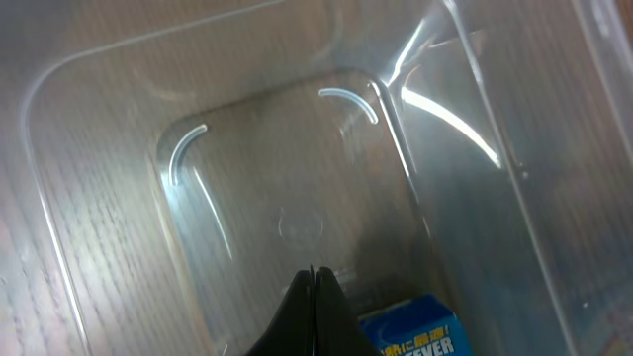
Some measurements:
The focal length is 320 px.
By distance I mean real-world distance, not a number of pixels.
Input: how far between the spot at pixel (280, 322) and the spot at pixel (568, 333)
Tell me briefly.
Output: Roughly 6.5 inches in a straight line.
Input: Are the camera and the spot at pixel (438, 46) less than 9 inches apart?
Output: Yes
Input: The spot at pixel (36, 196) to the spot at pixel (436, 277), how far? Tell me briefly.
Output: My estimate is 7.2 inches.
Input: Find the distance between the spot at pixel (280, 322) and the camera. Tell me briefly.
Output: Roughly 2.5 inches.
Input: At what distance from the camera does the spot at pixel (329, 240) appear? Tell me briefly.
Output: Its depth is about 5.7 inches.
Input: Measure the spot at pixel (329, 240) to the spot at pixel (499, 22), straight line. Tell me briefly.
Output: Estimated: 5.3 inches.
